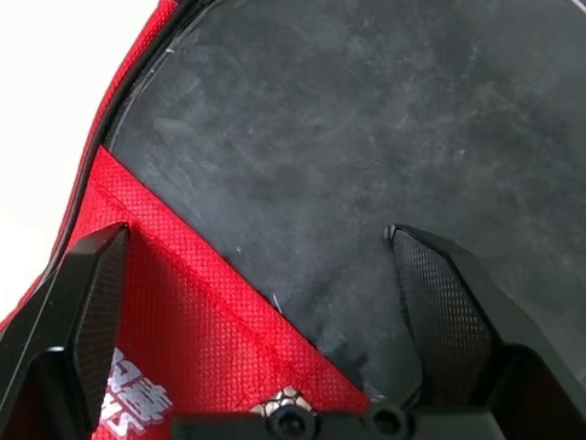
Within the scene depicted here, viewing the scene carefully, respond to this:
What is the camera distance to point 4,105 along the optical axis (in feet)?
0.48

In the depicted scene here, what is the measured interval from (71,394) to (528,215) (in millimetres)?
128

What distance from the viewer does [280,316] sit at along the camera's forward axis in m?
0.14

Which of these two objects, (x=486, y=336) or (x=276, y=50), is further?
(x=276, y=50)

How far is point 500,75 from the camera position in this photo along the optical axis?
5.84 inches

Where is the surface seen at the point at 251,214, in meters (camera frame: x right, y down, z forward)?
(-0.012, -0.002, 0.142)

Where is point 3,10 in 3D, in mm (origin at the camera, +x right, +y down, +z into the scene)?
(-99, -72, 152)

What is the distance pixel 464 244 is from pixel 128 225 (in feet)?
0.32

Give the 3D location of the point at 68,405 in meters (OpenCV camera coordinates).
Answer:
(-0.041, 0.034, 0.083)

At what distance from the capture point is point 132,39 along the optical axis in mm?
150

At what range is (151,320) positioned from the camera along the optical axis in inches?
5.12

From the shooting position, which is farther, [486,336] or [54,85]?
[54,85]

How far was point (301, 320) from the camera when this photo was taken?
138 millimetres

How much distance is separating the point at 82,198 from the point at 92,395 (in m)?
0.07

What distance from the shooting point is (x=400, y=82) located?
14.8cm

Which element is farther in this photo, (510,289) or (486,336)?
(510,289)

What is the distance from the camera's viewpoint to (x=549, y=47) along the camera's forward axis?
14.8 centimetres

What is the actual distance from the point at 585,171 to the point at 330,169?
0.242 feet

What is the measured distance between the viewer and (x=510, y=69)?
14.8cm

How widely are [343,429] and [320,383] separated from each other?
6.9 cm

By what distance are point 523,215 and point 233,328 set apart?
9.0 centimetres
